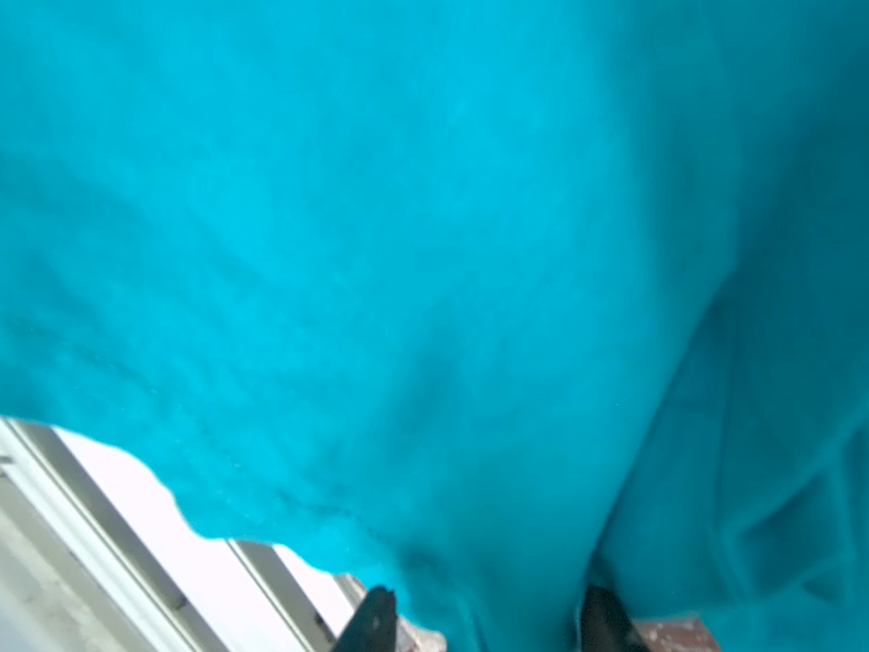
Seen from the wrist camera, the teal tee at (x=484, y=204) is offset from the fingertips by 0.1cm right.
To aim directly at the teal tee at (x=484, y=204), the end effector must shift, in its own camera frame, up.
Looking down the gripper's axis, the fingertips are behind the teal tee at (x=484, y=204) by 1.2cm.
